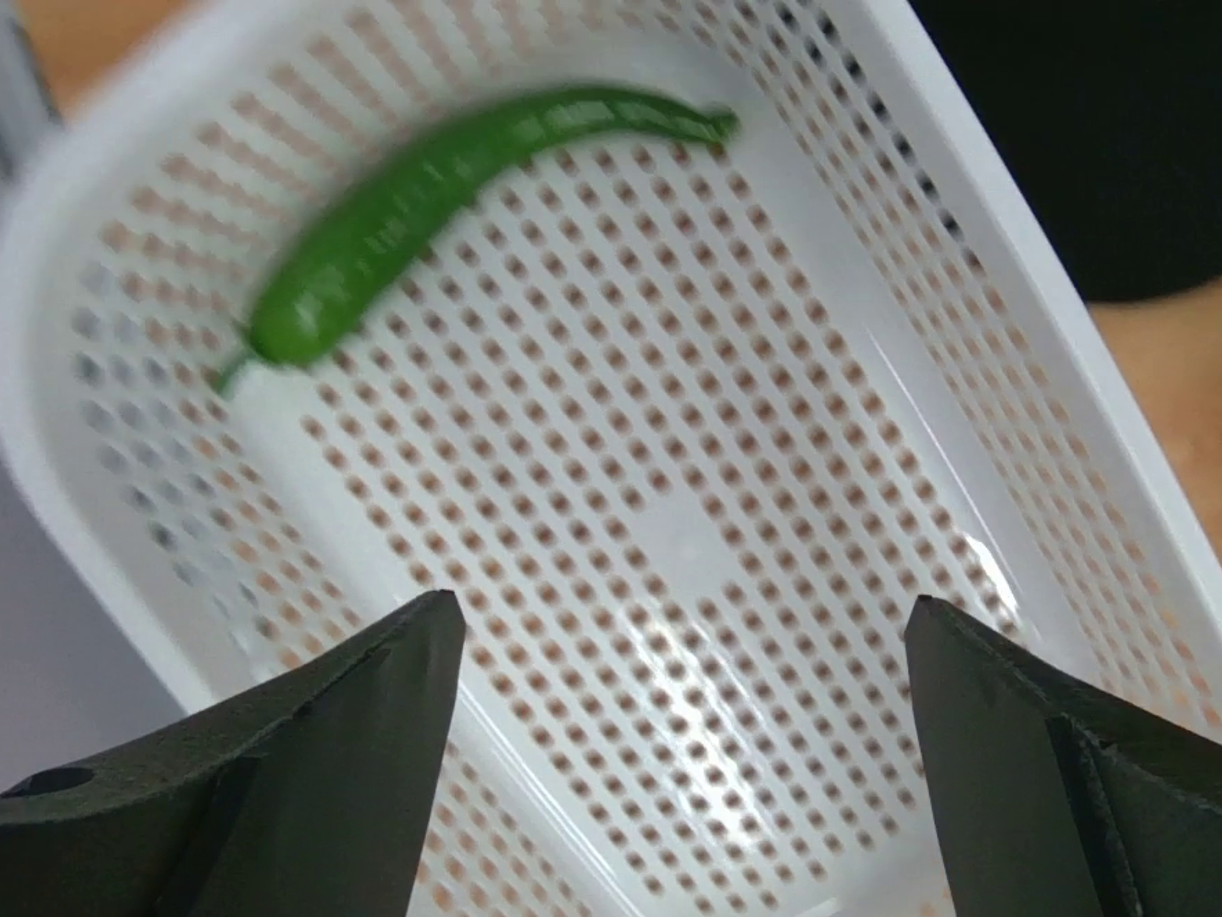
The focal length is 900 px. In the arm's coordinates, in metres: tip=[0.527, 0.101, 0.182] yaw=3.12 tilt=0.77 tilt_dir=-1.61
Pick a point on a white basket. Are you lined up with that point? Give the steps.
White basket: at (1120, 499)
Where the gripper would land if it went straight down: (680, 510)
Offset right in the picture ≈ 0.117 m
Offset up in the picture ≈ 0.012 m
Picture right, in the arm's axes = (cos(yaw), sin(yaw)) = (cos(3.12), sin(3.12)) = (-1.000, 0.022)
Picture up, in the arm's axes = (-sin(yaw), cos(yaw)) = (-0.022, -1.000)
Move = offset right × picture right + offset up × picture up = 0.117 × (-1.000, 0.022) + 0.012 × (-0.022, -1.000) = (-0.117, -0.009) m
New position = tip + move = (0.527, 0.101) + (-0.117, -0.009) = (0.410, 0.092) m
Length of the move = √((-0.117)² + (-0.009)²) = 0.117 m
Lined up (within 0.02 m)? 0.117 ≥ 0.02, so no
